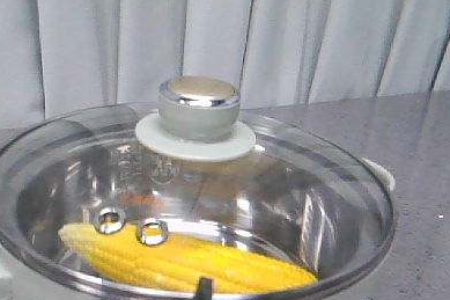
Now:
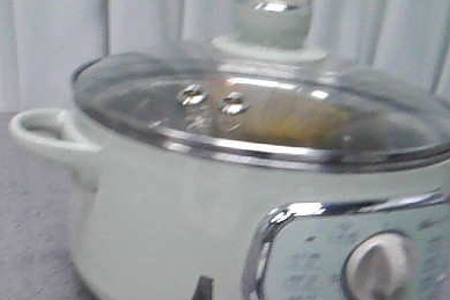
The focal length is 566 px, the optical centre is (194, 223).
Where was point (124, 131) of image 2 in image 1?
[32, 269]
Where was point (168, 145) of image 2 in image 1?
[80, 287]
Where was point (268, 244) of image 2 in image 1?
out of view
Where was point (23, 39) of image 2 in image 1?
out of view
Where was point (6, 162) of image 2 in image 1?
out of view
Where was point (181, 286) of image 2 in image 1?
out of view
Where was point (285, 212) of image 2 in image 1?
out of view
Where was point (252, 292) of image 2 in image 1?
out of view
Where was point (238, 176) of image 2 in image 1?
out of view
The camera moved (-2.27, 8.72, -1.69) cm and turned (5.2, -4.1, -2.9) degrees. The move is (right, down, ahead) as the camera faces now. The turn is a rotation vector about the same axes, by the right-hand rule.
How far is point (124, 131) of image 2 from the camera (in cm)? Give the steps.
In image 1: (32, 269)
Lens distortion: small
With the camera's turn undone = (32, 269) rotated by (-5.2, 4.1, 2.9) degrees = (70, 313)
Shift in y = 313 − 131 = 182 px
Pixels from centre = 313 − 223 = 90 px
Depth = (focal length × move down − pixels from centre × move ahead) / shift = (566 × 8.72 − 90 × (-1.69)) / 182 = (4935.52 − (-152.1)) / 182 = 5087.62 / 182 = 28.0 cm
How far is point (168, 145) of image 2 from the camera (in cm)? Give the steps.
In image 1: (80, 287)
Lens distortion: small
With the camera's turn undone = (80, 287) rotated by (-5.2, 4.1, 2.9) degrees = (116, 334)
Shift in y = 334 − 145 = 189 px
Pixels from centre = 334 − 223 = 111 px
Depth = (focal length × move down − pixels from centre × move ahead) / shift = (566 × 8.72 − 111 × (-1.69)) / 189 = (4935.52 − (-187.59)) / 189 = 5123.11 / 189 = 27.1 cm
